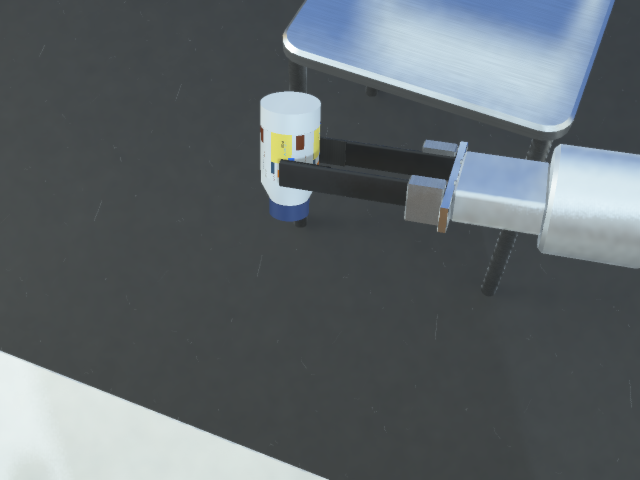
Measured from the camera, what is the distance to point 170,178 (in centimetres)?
162.3

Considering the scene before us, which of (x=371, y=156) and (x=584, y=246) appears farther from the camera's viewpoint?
(x=371, y=156)

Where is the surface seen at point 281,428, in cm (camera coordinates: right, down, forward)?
(-6.4, 31.2, 133.3)

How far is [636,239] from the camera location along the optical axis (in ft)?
1.655

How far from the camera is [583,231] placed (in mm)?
511

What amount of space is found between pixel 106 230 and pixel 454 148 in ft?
3.605

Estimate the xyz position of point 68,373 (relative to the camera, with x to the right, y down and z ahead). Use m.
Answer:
(-0.432, 0.230, 1.384)

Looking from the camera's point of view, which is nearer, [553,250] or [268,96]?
[553,250]

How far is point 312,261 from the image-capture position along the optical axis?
1516 mm

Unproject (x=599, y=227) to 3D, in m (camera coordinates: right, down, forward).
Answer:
(0.176, -0.008, 0.507)

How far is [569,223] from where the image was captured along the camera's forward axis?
0.512m

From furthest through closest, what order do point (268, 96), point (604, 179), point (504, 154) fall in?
point (504, 154)
point (268, 96)
point (604, 179)

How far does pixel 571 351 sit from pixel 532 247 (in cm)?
22.2

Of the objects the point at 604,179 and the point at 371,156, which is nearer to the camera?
the point at 604,179

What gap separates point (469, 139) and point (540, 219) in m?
1.198

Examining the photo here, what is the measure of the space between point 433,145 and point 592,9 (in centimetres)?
78.4

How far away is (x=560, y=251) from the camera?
0.531m

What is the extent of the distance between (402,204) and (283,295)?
0.941m

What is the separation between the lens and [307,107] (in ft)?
1.825

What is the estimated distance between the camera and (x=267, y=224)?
156.2cm

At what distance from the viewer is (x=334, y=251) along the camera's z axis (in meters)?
1.529

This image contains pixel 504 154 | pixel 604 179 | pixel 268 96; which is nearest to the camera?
pixel 604 179

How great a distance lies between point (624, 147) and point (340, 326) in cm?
73.3
